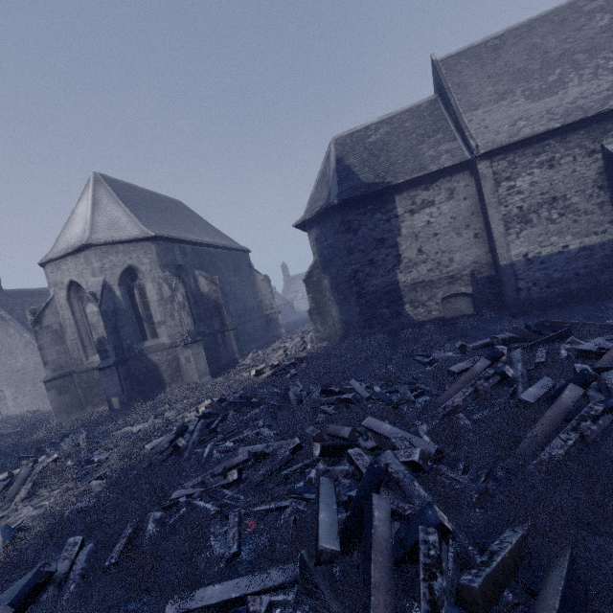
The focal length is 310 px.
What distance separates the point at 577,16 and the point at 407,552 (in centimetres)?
2179

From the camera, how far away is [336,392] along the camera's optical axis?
782 centimetres

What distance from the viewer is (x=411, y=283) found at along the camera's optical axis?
1464 centimetres

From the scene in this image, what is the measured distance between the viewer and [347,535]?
3.44 metres

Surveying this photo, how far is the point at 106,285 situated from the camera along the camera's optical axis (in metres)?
13.7

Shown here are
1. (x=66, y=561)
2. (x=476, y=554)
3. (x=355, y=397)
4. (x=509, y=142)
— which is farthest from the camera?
(x=509, y=142)

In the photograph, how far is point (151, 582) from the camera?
339cm

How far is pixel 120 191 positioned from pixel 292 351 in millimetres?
12814

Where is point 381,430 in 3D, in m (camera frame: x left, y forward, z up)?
(-1.30, 5.30, -2.15)

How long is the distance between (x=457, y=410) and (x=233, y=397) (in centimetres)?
648

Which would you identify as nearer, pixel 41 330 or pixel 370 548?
pixel 370 548

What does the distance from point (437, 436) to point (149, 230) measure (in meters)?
15.3

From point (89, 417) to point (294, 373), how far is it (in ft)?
28.9

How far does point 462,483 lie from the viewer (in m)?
3.84

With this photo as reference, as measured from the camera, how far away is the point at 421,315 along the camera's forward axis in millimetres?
14695

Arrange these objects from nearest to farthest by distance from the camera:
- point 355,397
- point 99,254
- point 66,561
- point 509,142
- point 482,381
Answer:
point 66,561, point 482,381, point 355,397, point 509,142, point 99,254

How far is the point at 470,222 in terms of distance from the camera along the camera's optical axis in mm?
13711

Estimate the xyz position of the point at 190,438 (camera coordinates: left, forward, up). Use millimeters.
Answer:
(2950, 7770, -3338)

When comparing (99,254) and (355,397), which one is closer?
(355,397)

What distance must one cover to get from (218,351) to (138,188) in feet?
37.1

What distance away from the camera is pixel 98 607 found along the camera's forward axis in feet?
11.5

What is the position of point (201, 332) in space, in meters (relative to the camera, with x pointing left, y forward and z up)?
(5.72, 16.72, -1.44)
